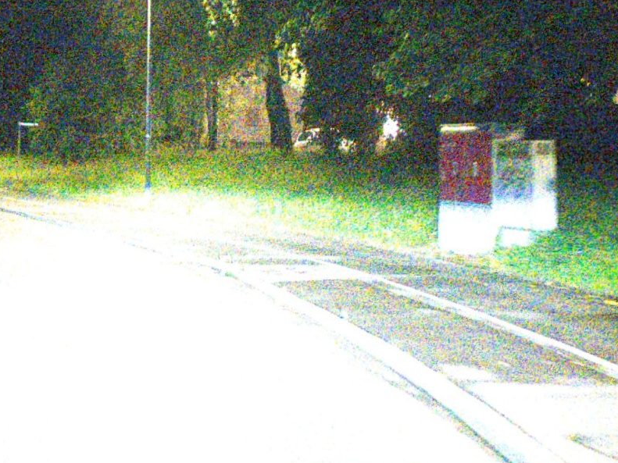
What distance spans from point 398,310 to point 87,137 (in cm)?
5376

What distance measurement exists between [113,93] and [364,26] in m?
35.6

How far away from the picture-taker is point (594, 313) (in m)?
12.5

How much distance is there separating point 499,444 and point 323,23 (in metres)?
26.2

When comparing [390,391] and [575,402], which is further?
[390,391]

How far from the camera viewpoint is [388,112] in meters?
38.0

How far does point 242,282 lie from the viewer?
621 inches

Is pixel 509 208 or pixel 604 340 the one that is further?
pixel 509 208

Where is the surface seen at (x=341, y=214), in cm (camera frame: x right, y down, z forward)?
(60, -33, 2485)

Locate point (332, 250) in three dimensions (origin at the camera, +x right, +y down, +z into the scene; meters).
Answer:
(0.35, 0.27, 19.70)

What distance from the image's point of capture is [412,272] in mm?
16319

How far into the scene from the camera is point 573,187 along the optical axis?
838 inches

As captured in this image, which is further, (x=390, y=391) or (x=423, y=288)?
(x=423, y=288)

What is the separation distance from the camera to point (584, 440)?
688cm

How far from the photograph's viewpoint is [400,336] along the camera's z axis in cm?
1062

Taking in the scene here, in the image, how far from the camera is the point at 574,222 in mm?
17885

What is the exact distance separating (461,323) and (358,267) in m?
5.50

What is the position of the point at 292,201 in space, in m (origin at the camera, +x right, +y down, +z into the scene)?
(-0.37, -0.62, 27.59)

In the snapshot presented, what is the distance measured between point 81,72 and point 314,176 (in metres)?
38.4

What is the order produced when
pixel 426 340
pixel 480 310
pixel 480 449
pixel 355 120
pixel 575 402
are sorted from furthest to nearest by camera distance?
pixel 355 120 → pixel 480 310 → pixel 426 340 → pixel 575 402 → pixel 480 449

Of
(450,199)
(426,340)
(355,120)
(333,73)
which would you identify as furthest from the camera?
(355,120)

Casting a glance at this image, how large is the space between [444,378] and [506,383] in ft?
1.61

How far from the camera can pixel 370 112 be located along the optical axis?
40.5 metres
